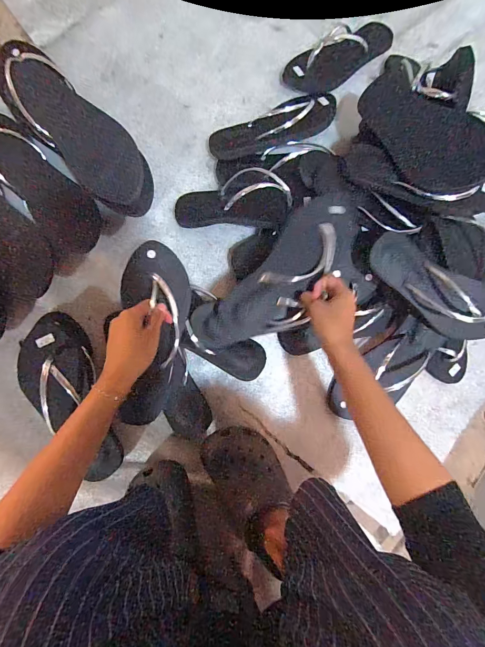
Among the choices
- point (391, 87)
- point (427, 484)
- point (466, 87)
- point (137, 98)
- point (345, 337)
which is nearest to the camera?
point (427, 484)

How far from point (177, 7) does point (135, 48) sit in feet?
0.38

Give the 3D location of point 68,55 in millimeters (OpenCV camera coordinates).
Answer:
(-311, -479, 588)

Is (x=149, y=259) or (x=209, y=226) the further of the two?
(x=209, y=226)

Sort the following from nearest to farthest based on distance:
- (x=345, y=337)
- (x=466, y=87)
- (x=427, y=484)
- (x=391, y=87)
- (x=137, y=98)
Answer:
1. (x=427, y=484)
2. (x=345, y=337)
3. (x=466, y=87)
4. (x=391, y=87)
5. (x=137, y=98)

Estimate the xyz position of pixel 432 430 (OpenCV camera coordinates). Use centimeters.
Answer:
(33.6, 18.8, 58.2)

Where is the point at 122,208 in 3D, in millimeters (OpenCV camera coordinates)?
(-205, -198, 565)

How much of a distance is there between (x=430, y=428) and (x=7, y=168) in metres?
0.84

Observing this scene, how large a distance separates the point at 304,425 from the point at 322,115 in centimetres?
55.9

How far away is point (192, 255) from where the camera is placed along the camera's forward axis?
0.58 m

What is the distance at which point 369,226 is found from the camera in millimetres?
538

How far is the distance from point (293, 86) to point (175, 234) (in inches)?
13.89

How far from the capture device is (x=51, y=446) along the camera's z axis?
1.059 feet

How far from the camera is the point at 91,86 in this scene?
0.58 meters

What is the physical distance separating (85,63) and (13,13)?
0.17m

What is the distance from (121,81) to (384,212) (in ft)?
1.71

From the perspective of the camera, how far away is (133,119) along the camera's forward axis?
0.58m

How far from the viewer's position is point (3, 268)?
53.6 cm

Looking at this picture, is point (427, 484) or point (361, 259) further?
point (361, 259)

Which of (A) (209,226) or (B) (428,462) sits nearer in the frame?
(B) (428,462)

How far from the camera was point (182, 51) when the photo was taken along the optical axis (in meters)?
0.61

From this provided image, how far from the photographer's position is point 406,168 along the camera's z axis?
1.681 feet

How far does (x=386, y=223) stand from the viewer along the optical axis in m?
0.54
